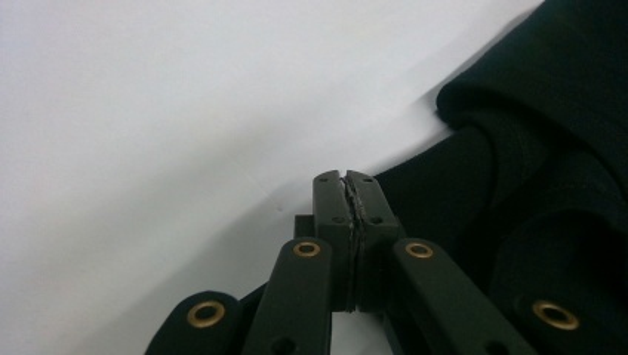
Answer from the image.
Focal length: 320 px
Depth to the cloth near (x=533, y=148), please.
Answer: Approx. 14.8cm.
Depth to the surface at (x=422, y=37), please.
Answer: Approx. 19.4cm.
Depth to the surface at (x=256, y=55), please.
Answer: Approx. 17.2cm.
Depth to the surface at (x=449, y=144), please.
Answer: Approx. 15.4cm.
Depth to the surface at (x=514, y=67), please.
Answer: Approx. 18.0cm.
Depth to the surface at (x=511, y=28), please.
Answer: Approx. 20.6cm.
